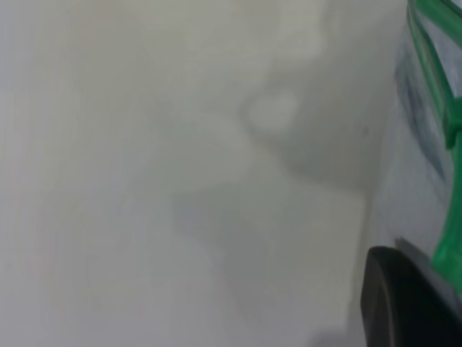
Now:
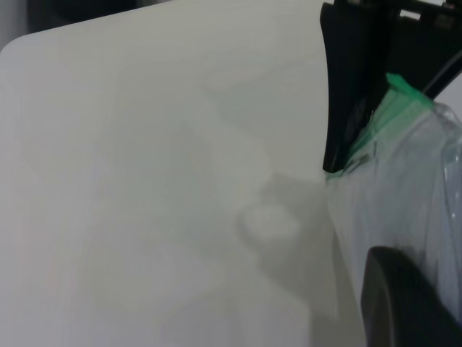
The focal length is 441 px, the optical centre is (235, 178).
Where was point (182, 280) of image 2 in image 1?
[180, 195]
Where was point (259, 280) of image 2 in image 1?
[260, 178]
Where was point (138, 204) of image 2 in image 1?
[115, 122]
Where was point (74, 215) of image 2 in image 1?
[52, 148]
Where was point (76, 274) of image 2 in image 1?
[72, 210]
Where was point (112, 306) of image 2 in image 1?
[116, 235]
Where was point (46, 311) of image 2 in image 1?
[52, 254]
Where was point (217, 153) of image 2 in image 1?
[187, 41]
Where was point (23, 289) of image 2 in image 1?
[23, 236]
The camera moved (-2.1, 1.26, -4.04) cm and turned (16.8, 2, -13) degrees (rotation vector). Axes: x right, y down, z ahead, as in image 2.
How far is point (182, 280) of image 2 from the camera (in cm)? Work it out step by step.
Same point in image 1: (180, 195)
Lens distortion: small
Without the rotation = (180, 195) rotated by (-16.8, -2, 13) degrees = (143, 313)
Parallax in x = 143 - 182 = -39 px
Pixels from centre = 143 - 235 = -92 px
Depth = (focal length * move right - pixels from centre * move ahead) / parallax = (441 * (-2.1) - (-92) * (-4.04)) / (-39) = (-926.1 - 371.68) / (-39) = -1297.78 / (-39) = 33.3 cm
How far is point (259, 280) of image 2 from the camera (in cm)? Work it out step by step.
Same point in image 1: (260, 178)
Lens distortion: small
Without the rotation = (260, 178) rotated by (-16.8, -2, 13) degrees = (230, 314)
Parallax in y = 314 - 280 = 34 px
Pixels from centre = 314 - 178 = 136 px
Depth = (focal length * move down - pixels from centre * move ahead) / parallax = (441 * 1.26 - 136 * (-4.04)) / 34 = (555.66 - (-549.44)) / 34 = 1105.1 / 34 = 32.5 cm
